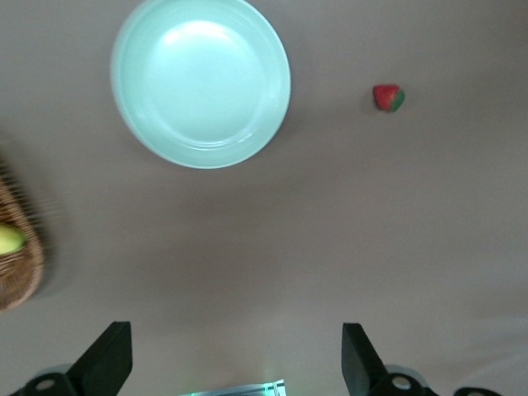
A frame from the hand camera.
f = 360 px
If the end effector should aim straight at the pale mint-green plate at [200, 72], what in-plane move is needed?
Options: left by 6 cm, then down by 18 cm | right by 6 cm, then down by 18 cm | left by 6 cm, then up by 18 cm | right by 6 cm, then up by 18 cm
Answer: left by 6 cm, then up by 18 cm
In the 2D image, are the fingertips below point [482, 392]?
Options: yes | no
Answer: no
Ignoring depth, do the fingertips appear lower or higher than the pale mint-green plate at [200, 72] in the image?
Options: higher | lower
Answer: lower
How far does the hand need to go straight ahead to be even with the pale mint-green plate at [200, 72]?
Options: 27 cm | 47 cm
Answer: 27 cm
